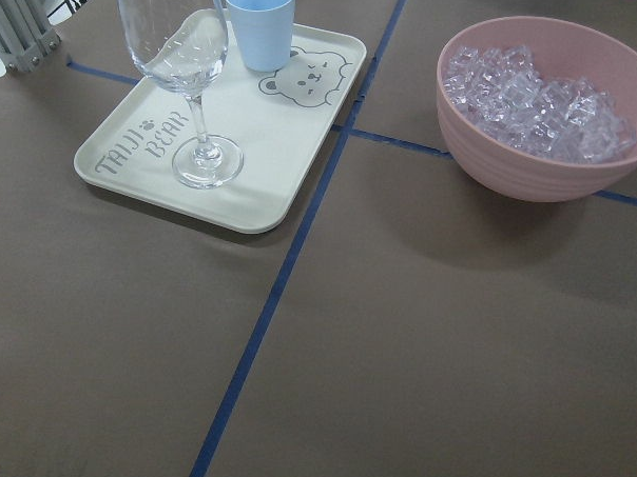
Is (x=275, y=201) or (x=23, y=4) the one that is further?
(x=23, y=4)

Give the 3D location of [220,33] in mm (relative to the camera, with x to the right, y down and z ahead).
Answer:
(-75, -158, 377)

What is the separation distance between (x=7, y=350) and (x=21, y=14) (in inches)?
15.26

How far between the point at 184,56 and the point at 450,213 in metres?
0.269

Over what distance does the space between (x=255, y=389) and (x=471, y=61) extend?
13.97 inches

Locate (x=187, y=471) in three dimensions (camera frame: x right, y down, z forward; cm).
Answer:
(-9.0, 16.0, 33.4)

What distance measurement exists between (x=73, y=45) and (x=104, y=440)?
483mm

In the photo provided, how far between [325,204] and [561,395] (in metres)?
0.251

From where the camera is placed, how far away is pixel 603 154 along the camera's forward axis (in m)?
0.427

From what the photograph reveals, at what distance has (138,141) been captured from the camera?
20.01 inches

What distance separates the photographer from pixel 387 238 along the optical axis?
445 millimetres

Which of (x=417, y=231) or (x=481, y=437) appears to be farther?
(x=417, y=231)

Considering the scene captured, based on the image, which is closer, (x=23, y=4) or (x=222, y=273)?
(x=222, y=273)

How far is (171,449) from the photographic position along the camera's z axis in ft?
1.122

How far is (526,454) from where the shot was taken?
342 mm

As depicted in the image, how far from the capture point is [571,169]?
1.223ft

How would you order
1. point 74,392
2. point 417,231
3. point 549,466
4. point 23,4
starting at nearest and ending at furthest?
point 549,466 < point 74,392 < point 417,231 < point 23,4

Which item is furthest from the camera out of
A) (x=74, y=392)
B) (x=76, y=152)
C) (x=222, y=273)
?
(x=76, y=152)

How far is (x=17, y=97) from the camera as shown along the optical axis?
549mm

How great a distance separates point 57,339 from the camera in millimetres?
386

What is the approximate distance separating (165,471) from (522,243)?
1.135ft

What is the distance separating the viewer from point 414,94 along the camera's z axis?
559mm

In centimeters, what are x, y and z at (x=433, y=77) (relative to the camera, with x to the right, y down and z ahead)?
(13.5, -18.9, 57.6)
